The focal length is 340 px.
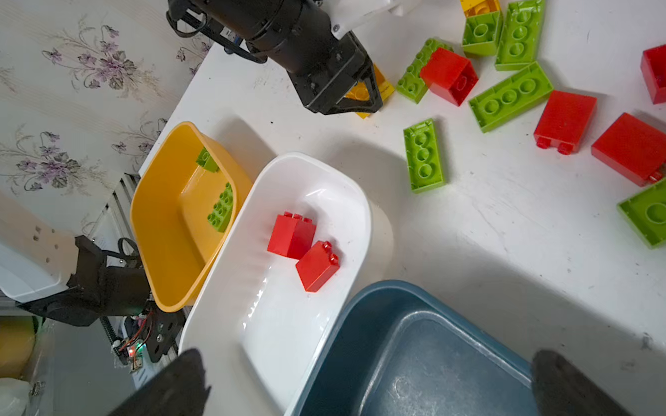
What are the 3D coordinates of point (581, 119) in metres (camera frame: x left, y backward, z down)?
(-0.186, -0.230, -0.062)

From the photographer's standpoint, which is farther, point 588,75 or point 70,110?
point 70,110

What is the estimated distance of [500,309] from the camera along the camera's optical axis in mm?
253

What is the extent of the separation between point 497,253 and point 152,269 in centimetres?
41.1

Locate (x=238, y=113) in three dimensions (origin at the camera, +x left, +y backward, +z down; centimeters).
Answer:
(14.9, -54.6, -14.4)

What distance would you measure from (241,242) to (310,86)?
0.589 ft

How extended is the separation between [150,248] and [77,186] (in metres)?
0.366

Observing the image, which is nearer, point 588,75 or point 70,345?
point 588,75

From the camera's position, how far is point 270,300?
0.401 metres

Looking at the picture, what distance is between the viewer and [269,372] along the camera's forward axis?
379 millimetres

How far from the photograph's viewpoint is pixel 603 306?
0.215 metres

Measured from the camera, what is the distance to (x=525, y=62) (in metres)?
0.266

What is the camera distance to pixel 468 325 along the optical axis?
0.205 metres

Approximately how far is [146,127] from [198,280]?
495 millimetres

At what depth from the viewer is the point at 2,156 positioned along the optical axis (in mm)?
642

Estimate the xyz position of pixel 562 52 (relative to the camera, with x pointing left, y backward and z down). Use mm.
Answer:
(-198, -261, -125)

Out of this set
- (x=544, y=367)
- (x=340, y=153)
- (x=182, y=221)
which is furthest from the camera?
(x=182, y=221)

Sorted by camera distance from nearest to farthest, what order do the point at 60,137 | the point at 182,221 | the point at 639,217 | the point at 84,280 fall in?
the point at 639,217
the point at 84,280
the point at 182,221
the point at 60,137

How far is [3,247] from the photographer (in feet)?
1.158

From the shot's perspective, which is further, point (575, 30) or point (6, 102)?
point (6, 102)

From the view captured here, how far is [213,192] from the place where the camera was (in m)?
0.530

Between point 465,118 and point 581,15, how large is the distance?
0.125 meters

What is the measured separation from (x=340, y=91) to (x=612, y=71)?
0.714 feet
